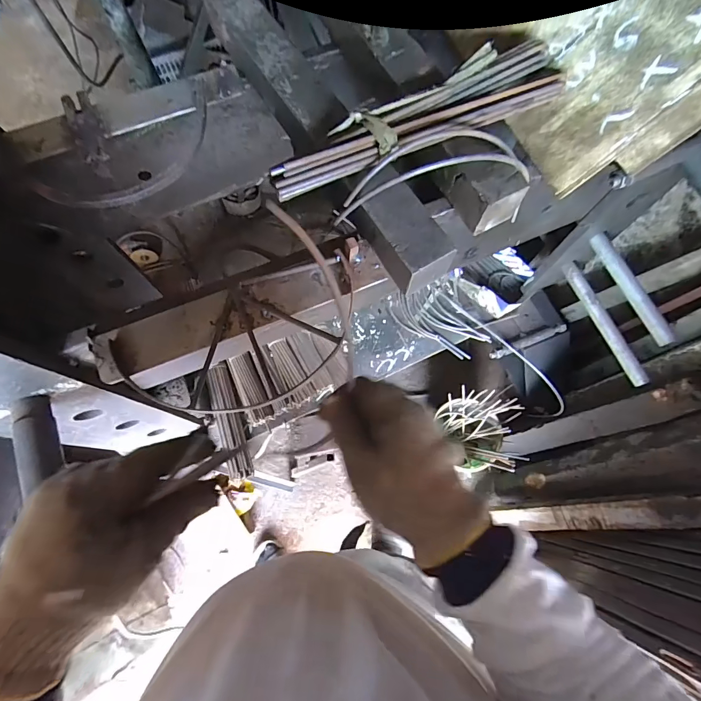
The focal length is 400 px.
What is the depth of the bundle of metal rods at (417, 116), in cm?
38.3
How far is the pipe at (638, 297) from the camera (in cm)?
66.4
